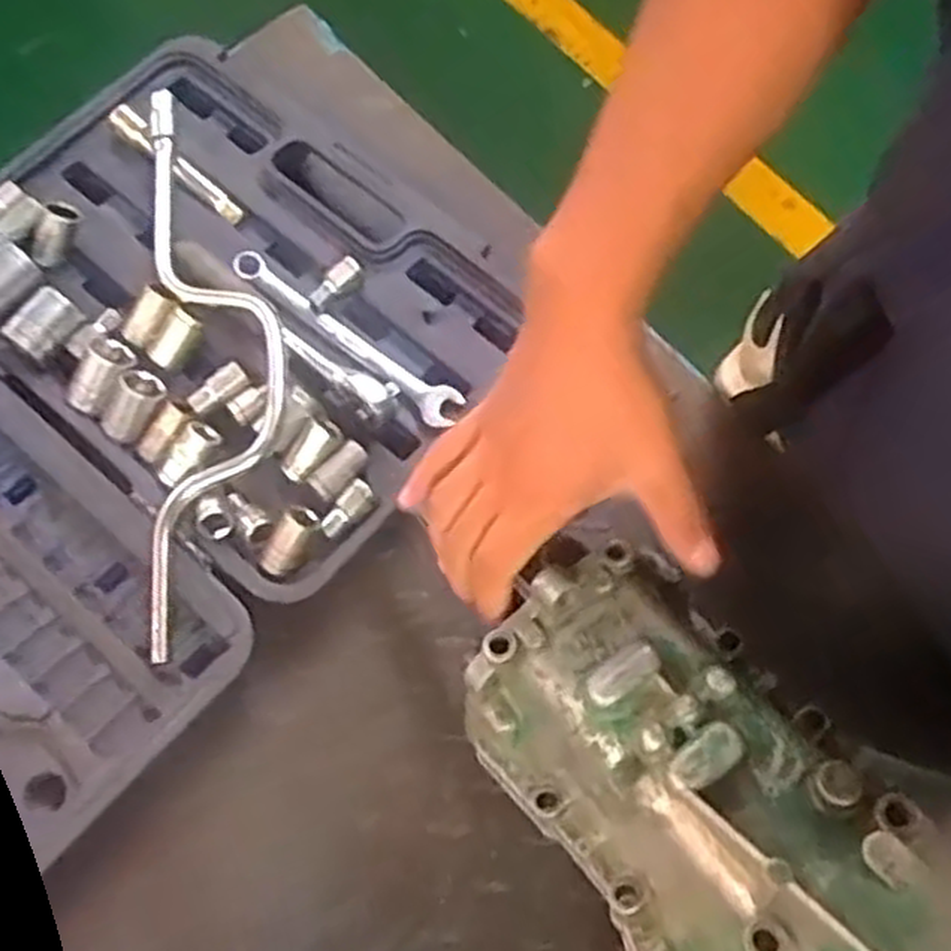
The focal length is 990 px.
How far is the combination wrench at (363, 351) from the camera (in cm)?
66.8
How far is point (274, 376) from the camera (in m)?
0.630
